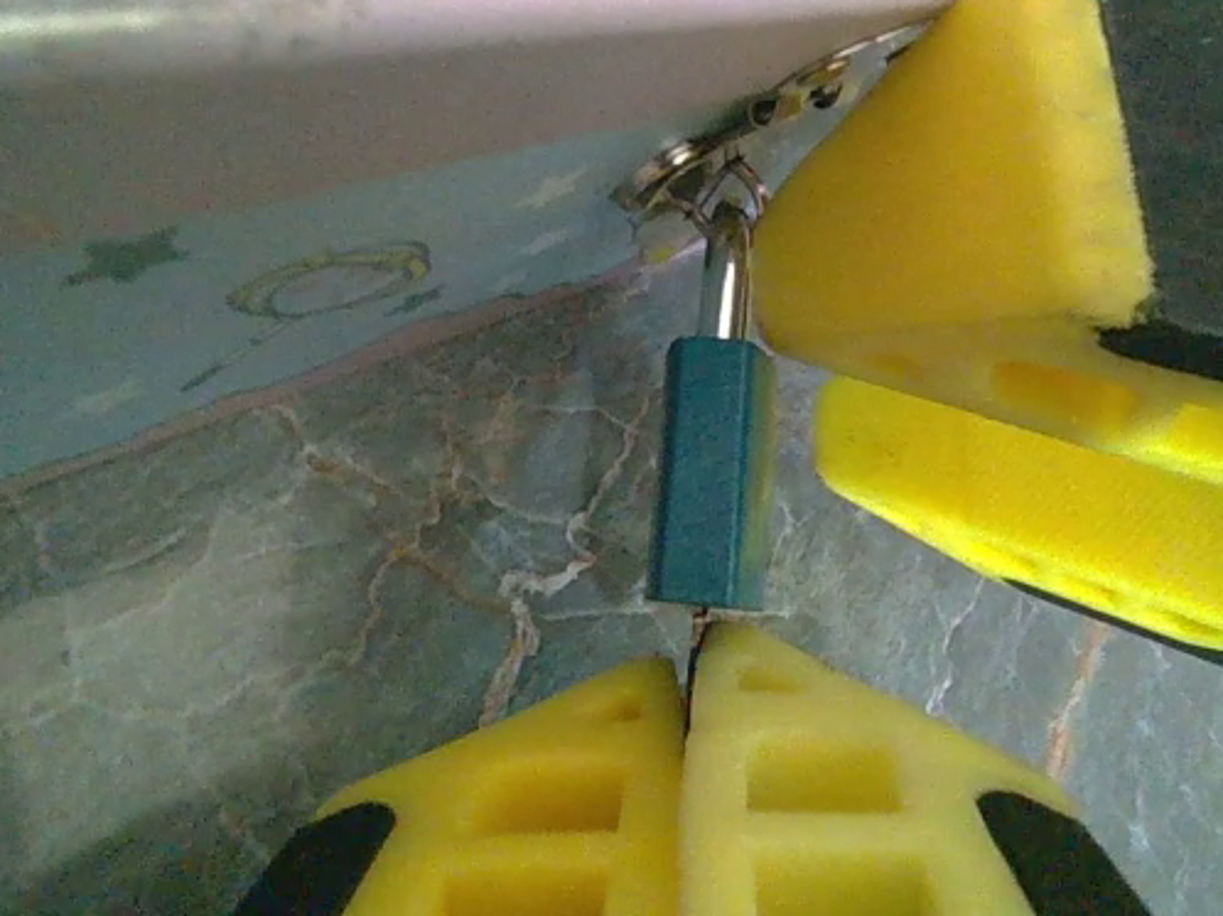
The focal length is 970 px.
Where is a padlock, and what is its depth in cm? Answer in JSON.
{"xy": [718, 455], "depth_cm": 8.8}
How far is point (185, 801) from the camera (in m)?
0.088
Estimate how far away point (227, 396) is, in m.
0.094
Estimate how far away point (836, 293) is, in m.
0.083
